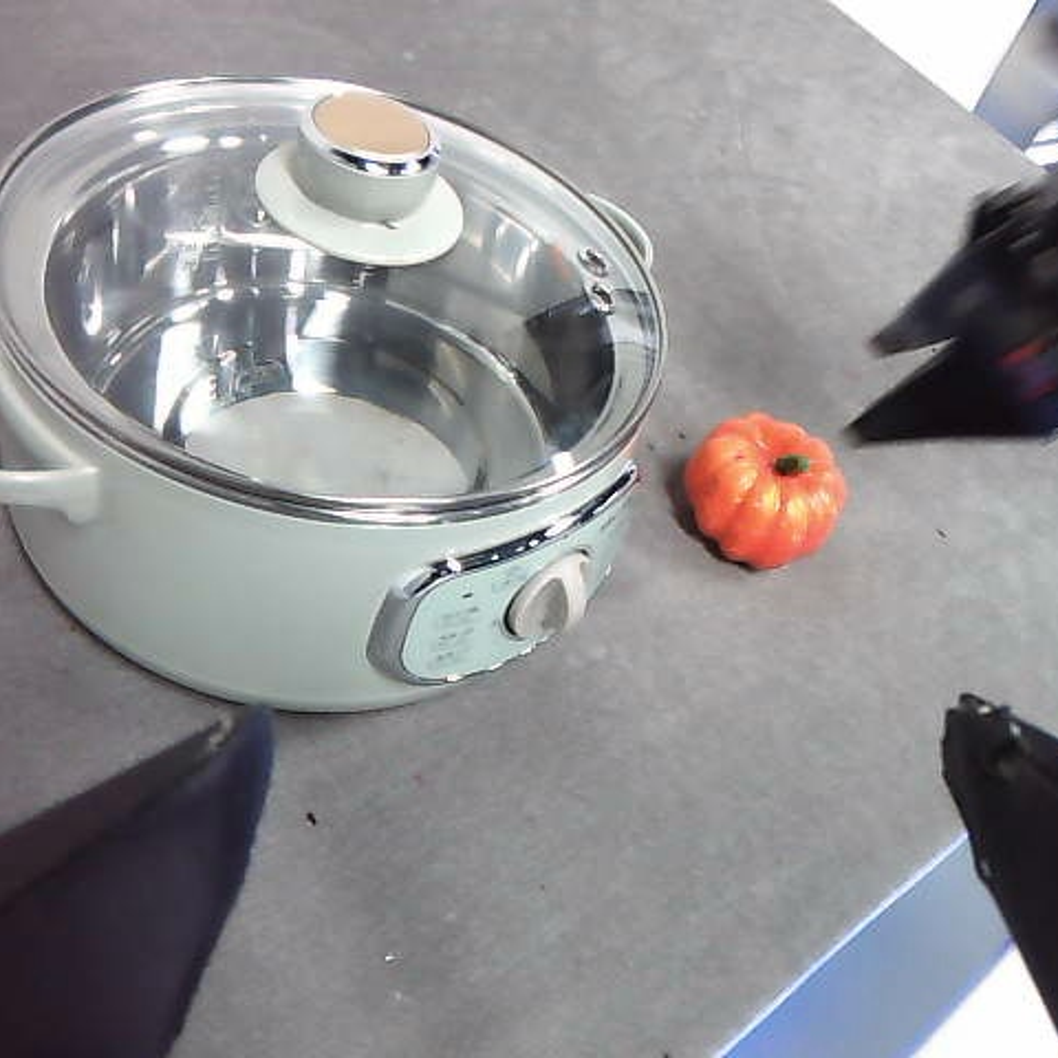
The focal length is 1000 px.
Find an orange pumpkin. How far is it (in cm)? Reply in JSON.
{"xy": [765, 486], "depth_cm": 50.5}
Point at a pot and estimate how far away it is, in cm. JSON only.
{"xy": [316, 358], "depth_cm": 47.8}
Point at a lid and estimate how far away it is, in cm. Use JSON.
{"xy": [305, 296], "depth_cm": 45.2}
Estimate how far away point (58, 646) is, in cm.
39.6
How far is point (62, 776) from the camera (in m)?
0.367
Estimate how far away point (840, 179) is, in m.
0.851
